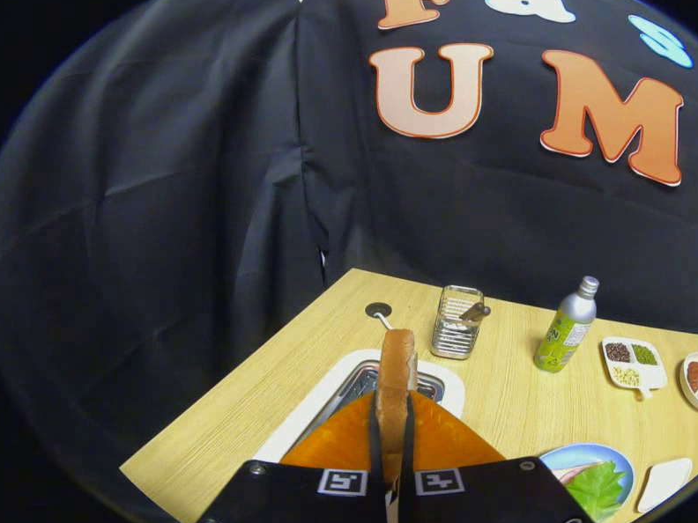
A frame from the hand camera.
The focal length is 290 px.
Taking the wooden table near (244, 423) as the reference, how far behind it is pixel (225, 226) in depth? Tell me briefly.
40.1 centimeters behind.

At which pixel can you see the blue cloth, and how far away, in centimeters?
The camera can't see the blue cloth from here.

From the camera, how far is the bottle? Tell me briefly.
32.6 centimeters or so.

